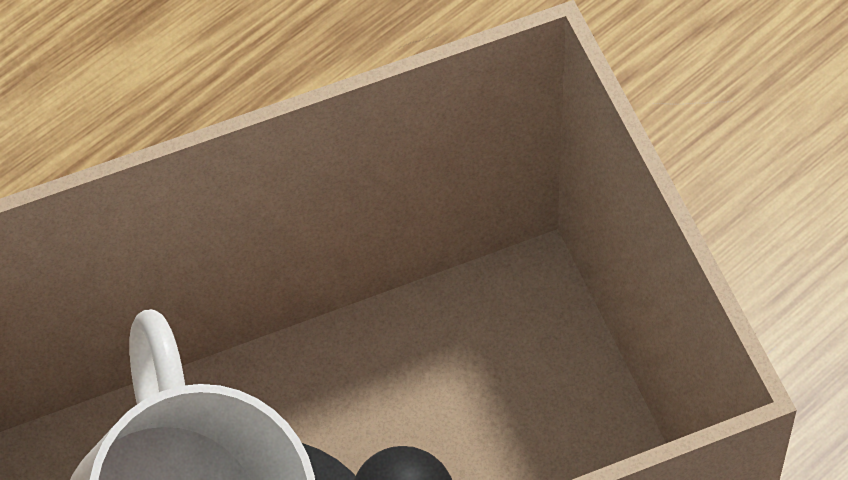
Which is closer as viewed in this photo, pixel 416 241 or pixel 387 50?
pixel 416 241

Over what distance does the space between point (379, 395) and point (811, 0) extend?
0.302m

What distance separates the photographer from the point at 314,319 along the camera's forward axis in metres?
1.054

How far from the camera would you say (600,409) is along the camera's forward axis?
102.7 cm

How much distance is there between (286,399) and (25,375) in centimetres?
11.7

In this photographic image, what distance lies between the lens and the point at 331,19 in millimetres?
1144

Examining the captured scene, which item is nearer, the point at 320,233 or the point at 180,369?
the point at 180,369

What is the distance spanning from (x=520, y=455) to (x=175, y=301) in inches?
6.51

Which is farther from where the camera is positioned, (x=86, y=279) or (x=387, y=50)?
(x=387, y=50)

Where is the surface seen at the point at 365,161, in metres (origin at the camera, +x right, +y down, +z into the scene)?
(-0.024, -0.033, 0.963)

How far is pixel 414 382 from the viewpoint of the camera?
103.6 cm

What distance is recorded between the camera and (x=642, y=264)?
95.1 centimetres

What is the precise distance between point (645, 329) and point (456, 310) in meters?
0.107

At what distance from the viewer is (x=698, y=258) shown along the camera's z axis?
872 millimetres

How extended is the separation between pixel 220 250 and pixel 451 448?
13.8cm

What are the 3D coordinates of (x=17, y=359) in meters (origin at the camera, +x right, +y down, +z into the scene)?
(-0.173, 0.051, 0.985)

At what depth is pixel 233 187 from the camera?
3.085 ft

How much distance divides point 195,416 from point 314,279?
0.441 feet

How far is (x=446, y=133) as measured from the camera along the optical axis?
0.969 meters

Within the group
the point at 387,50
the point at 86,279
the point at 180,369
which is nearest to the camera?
the point at 180,369

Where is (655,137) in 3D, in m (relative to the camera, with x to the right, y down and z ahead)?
(0.110, -0.049, 1.103)

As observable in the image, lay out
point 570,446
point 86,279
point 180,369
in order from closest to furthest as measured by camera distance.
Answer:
1. point 180,369
2. point 86,279
3. point 570,446

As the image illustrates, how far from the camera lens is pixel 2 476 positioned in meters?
1.019
